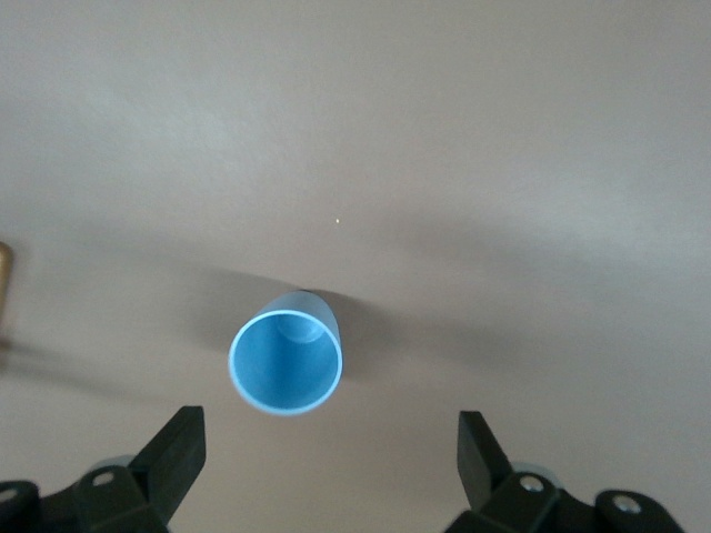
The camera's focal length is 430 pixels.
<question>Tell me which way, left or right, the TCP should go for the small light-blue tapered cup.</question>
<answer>left</answer>
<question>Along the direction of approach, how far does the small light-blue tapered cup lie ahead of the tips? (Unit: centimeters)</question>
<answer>about 22.1cm</answer>
